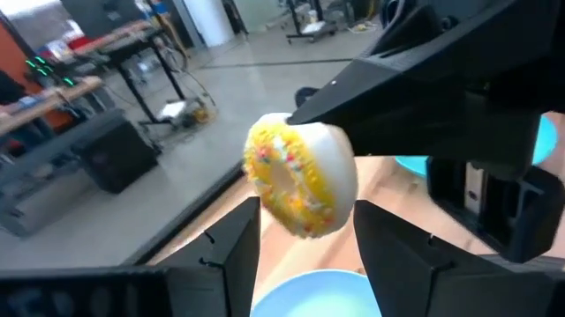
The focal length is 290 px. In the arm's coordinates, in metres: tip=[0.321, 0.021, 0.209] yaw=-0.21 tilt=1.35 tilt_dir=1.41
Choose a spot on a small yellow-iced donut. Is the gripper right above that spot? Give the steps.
Small yellow-iced donut: at (296, 176)
Spot straight below the gripper: (311, 210)
Error right in the image ≈ -0.001 m
Error up in the image ≈ -0.009 m (as if seen from straight overhead; perspective puts the point's pixel above the landing spot)
Image right, in the arm's axes = (cos(yaw), sin(yaw)) = (cos(-0.21), sin(-0.21)) = (0.978, -0.208)
Image up, in the arm's axes = (-sin(yaw), cos(yaw)) = (0.208, 0.978)
Move = error right × image right + error up × image up = -0.001 × (0.978, -0.208) + (-0.009) × (0.208, 0.978) = (-0.003, -0.009) m
Goal = tip + move = (0.321, 0.021) + (-0.003, -0.009) = (0.318, 0.012) m
Distance to move = √((-0.003)² + (-0.009)²) = 0.009 m
Lined up (within 0.02 m)? 0.009 < 0.02, so yes
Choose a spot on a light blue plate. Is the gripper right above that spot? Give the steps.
Light blue plate: at (308, 295)
Spot straight below the gripper: (311, 210)
Error right in the image ≈ -0.033 m
Error up in the image ≈ 0.092 m (as if seen from straight overhead; perspective puts the point's pixel below the landing spot)
Image right, in the arm's axes = (cos(yaw), sin(yaw)) = (cos(-0.21), sin(-0.21)) = (0.978, -0.208)
Image up, in the arm's axes = (-sin(yaw), cos(yaw)) = (0.208, 0.978)
Move = error right × image right + error up × image up = -0.033 × (0.978, -0.208) + 0.092 × (0.208, 0.978) = (-0.013, 0.097) m
Goal = tip + move = (0.321, 0.021) + (-0.013, 0.097) = (0.308, 0.118) m
Distance to move = √((-0.013)² + 0.097²) = 0.098 m
Lined up (within 0.02 m)? 0.098 ≥ 0.02, so no
